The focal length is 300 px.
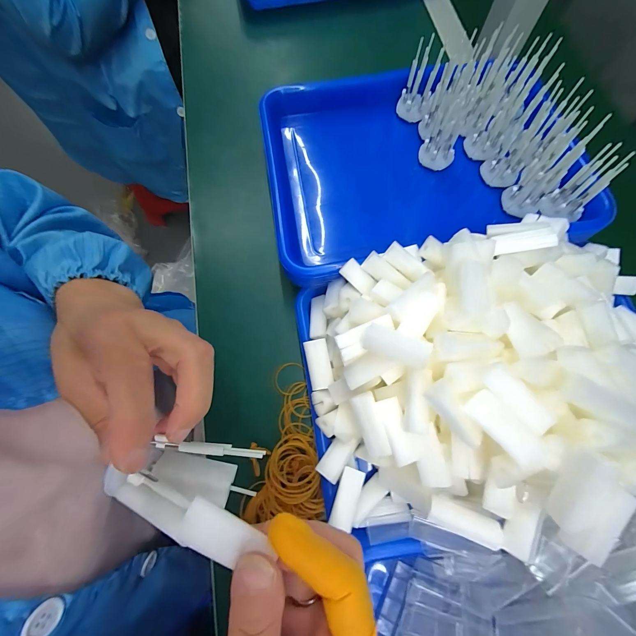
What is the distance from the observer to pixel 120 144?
0.804m

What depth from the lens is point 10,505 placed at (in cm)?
17.8

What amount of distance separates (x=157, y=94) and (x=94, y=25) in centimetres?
13.8

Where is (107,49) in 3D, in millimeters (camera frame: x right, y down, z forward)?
(-442, -562, 619)

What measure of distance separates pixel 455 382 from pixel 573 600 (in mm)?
150

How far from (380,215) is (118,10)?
0.672 m

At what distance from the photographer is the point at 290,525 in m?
0.128

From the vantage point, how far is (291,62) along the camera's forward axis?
0.485 meters

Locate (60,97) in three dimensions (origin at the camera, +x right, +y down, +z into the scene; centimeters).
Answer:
(-61.0, -52.2, 70.1)

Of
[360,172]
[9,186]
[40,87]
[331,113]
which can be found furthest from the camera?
[40,87]

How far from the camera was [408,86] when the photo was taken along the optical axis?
344mm

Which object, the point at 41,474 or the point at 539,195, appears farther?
the point at 539,195

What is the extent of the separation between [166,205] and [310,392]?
121.2 centimetres

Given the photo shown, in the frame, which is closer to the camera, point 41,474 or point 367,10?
point 41,474

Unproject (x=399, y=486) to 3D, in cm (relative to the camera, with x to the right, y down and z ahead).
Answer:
(6.6, 13.6, 23.9)

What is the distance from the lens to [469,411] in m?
0.183

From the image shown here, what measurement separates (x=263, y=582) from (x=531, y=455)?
15.7cm

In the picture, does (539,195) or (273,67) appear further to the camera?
(273,67)

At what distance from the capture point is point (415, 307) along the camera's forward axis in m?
0.219

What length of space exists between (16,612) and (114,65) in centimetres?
89.8

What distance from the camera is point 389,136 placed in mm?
390

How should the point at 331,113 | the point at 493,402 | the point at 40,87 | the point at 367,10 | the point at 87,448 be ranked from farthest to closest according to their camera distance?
the point at 40,87 → the point at 367,10 → the point at 331,113 → the point at 87,448 → the point at 493,402

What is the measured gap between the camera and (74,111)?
733 millimetres
